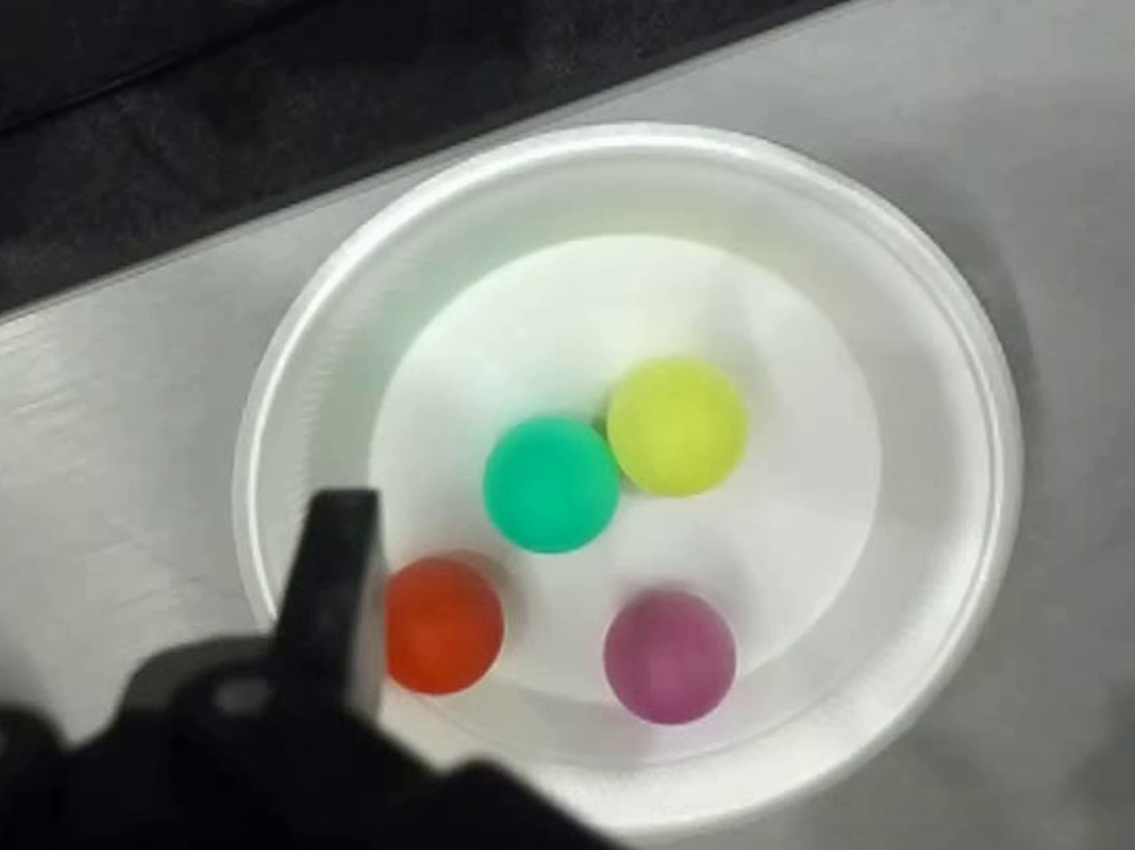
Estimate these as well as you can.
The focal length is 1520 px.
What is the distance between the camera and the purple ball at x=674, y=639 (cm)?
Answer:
Approximately 43.9 cm
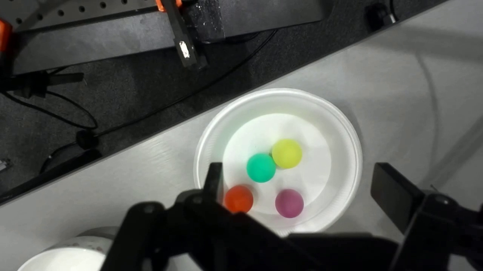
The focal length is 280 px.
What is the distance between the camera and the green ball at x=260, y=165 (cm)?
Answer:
Approximately 36.3 cm
